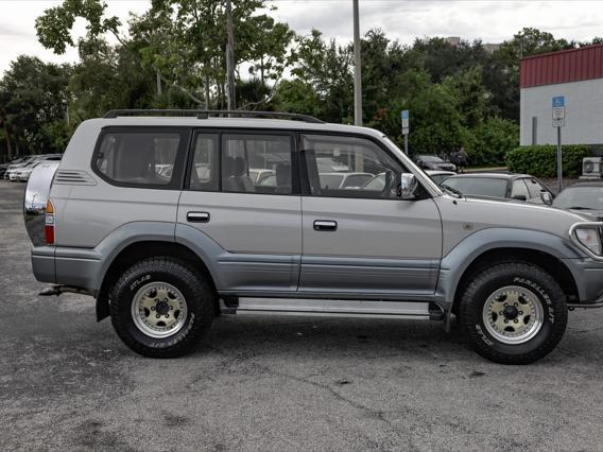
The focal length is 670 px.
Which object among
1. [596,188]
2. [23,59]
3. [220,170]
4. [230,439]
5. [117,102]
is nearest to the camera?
[230,439]

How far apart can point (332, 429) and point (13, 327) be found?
407cm

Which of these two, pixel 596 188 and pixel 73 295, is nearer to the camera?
pixel 73 295

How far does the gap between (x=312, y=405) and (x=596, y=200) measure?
7289 millimetres

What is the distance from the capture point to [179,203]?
5.64 m

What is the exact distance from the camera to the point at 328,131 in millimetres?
5764

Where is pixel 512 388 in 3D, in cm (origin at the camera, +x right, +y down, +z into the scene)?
(155, 120, 494)

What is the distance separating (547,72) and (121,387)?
94.6 ft

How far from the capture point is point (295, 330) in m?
6.64

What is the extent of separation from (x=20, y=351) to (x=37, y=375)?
768 millimetres

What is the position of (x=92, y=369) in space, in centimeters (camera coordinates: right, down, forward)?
(-167, 116, 542)

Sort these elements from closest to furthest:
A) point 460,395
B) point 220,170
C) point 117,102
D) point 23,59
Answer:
point 460,395
point 220,170
point 117,102
point 23,59

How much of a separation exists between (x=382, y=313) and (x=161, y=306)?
1864 millimetres

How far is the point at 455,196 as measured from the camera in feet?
18.9

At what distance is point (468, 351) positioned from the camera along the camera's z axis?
5.91m

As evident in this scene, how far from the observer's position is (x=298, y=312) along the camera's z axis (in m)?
5.51

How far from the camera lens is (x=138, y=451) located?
3.89 m

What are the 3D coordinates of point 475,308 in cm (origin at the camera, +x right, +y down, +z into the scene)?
(141, 67, 548)

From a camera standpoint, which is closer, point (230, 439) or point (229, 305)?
point (230, 439)

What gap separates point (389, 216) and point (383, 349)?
1.24 metres

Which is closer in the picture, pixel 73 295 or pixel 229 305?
pixel 229 305

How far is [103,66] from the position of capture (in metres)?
36.8

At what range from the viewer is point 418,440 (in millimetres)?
4000
